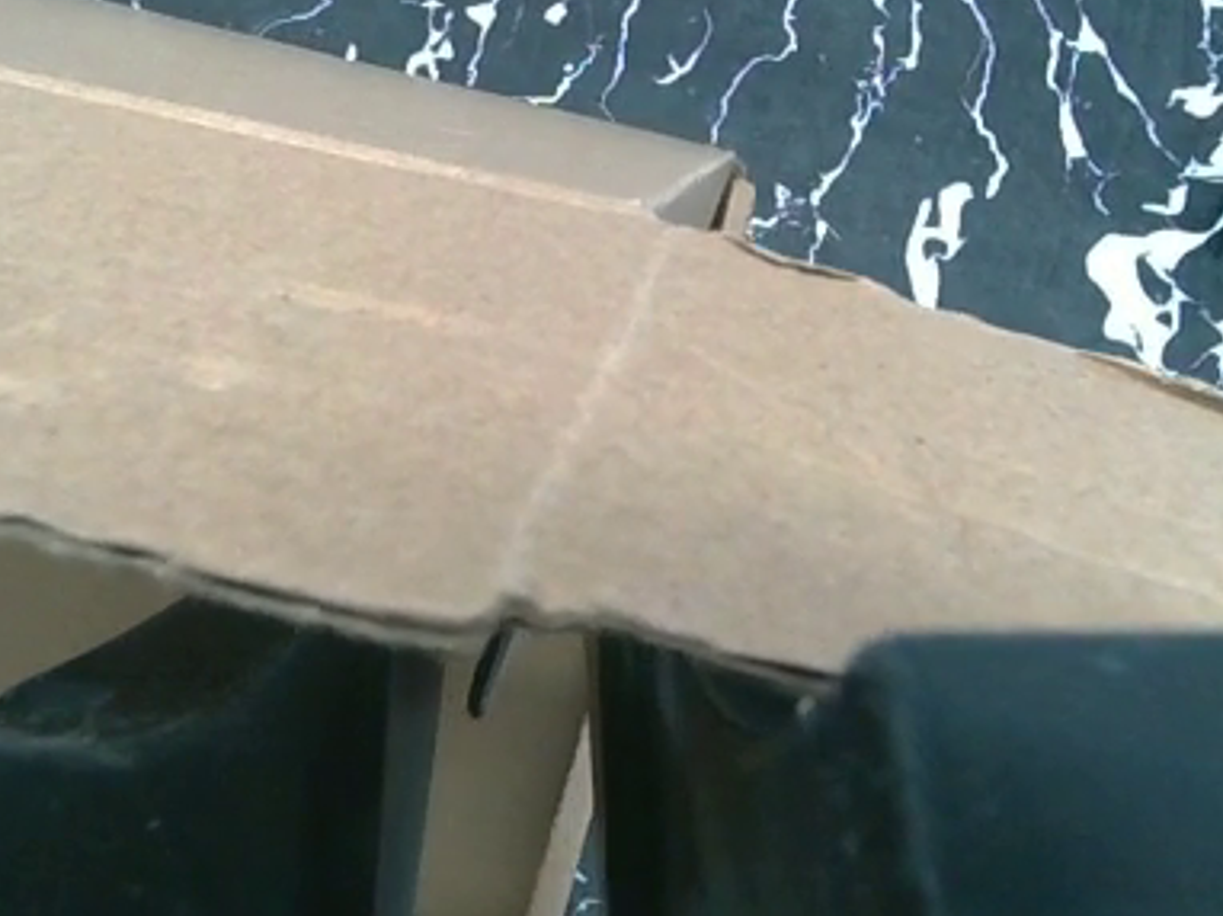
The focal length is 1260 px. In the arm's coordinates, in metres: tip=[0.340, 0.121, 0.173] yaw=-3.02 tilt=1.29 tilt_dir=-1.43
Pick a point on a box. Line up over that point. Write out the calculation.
Box: at (4, 315)
Spot straight below the gripper: (562, 656)
Error right in the picture ≈ -0.024 m
Error up in the picture ≈ -0.014 m (as if seen from straight overhead; perspective puts the point's pixel above the landing spot)
Picture right, in the arm's axes = (cos(yaw), sin(yaw)) = (cos(-3.02), sin(-3.02)) = (-0.993, -0.121)
Picture up, in the arm's axes = (-sin(yaw), cos(yaw)) = (0.121, -0.993)
Move = error right × picture right + error up × picture up = -0.024 × (-0.993, -0.121) + (-0.014) × (0.121, -0.993) = (0.022, 0.017) m
Goal = tip + move = (0.340, 0.121) + (0.022, 0.017) = (0.362, 0.138) m
Length of the move = √(0.022² + 0.017²) = 0.028 m
Lined up to begin with (within 0.02 m)? 0.028 ≥ 0.02, so no
